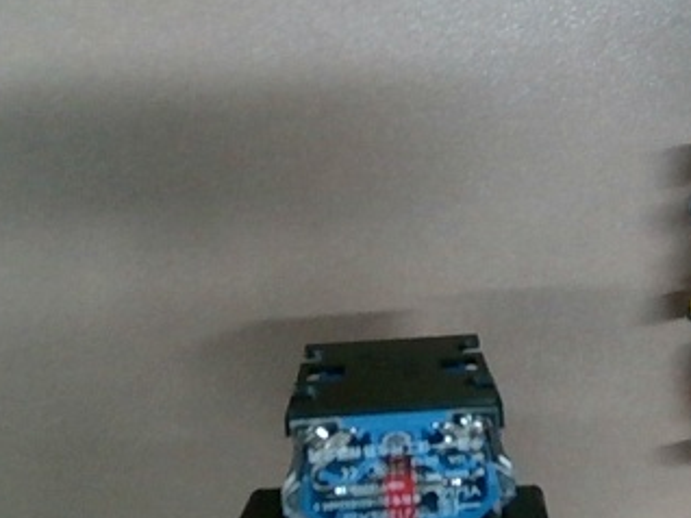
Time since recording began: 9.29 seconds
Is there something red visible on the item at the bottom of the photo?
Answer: Yes, there is.
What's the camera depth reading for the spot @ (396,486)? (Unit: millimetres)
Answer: Somewhere near 133mm.
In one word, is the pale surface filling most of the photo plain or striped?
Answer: Plain
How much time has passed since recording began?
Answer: 9.29 seconds
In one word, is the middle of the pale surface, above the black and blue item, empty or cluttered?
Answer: Empty
